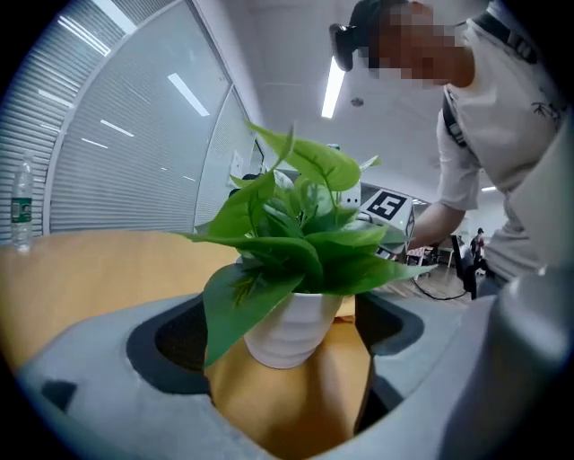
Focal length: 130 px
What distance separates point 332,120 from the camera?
7.8 ft.
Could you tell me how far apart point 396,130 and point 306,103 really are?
6.3 ft.
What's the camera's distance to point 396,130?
6.3 ft.
